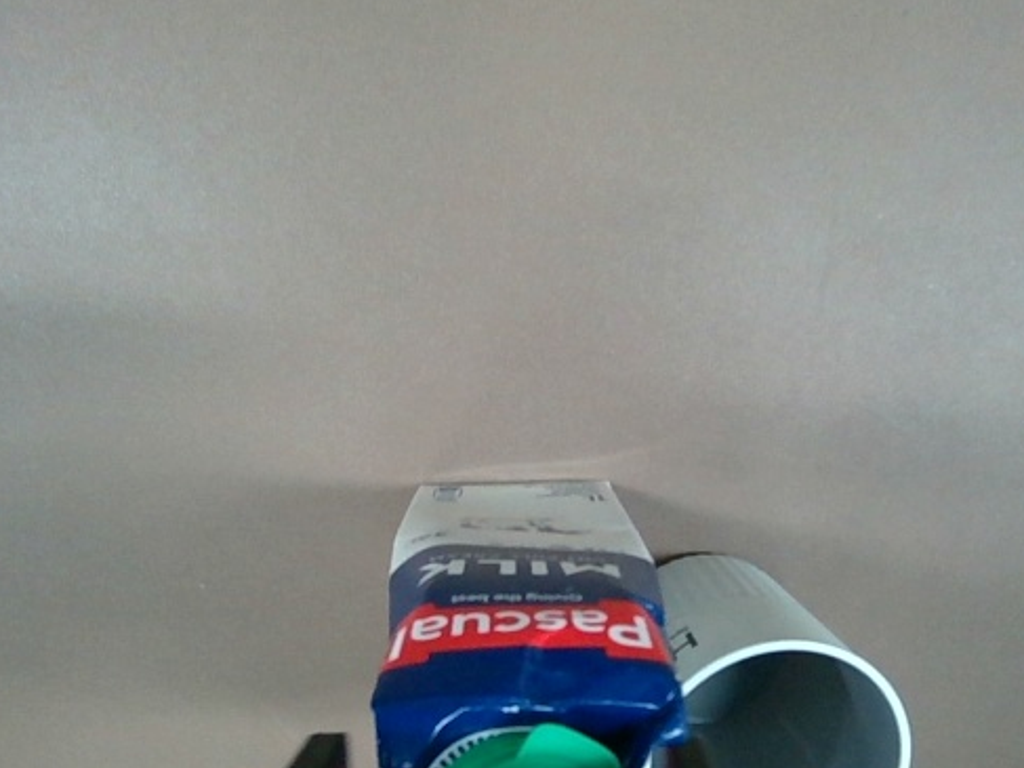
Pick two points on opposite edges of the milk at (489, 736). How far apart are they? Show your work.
True size ≈ 5.4 cm
Edge pixels: (377, 736), (682, 736)
Apparent size = 682 - 377 = 305 px
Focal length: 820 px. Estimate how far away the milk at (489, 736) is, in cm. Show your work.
Distance from the camera = focal length * true size / apparent size = 820 * 5.4 / 305 = 14.5 cm
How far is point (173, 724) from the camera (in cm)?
32.2
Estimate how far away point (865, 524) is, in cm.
32.4
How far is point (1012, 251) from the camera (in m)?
0.30
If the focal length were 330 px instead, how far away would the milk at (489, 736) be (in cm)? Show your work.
Distance from the camera = focal length * true size / apparent size = 330 * 5.4 / 305 = 5.8 cm
